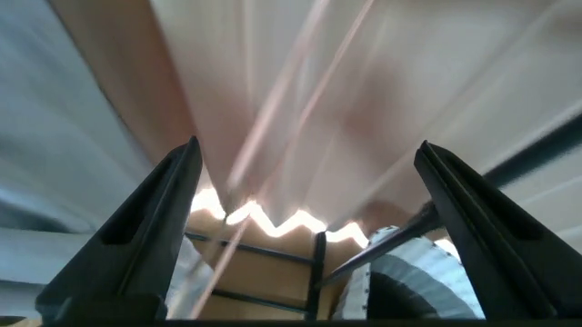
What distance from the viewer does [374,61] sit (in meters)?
0.452

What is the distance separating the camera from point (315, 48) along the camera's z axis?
0.440 m

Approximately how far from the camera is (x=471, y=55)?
1.400 ft

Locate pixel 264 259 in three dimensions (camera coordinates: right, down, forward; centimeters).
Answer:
(-9.7, 32.9, 102.0)

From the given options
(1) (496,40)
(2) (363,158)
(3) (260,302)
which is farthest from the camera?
(3) (260,302)

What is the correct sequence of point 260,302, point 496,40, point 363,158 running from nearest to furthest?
point 496,40 → point 363,158 → point 260,302

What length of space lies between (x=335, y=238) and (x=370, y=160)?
0.457 metres

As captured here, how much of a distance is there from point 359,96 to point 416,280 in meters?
0.591

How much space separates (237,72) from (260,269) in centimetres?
72.5

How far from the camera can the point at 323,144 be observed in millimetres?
666

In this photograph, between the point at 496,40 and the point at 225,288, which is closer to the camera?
the point at 496,40

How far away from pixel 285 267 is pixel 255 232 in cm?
16.4

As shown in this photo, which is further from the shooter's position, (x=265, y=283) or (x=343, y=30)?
(x=265, y=283)

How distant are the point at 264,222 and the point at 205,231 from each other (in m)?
0.207

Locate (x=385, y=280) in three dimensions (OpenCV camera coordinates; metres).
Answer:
(0.283, 0.351, 0.890)

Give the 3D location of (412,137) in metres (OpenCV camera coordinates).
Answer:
(0.250, -0.057, 0.608)

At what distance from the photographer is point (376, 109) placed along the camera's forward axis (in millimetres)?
547

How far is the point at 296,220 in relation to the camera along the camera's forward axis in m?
1.081

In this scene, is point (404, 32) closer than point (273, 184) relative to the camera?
Yes

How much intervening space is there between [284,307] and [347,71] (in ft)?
2.625

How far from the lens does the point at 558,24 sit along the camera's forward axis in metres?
0.379

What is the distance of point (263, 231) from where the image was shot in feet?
3.479

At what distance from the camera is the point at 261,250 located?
3.377 feet
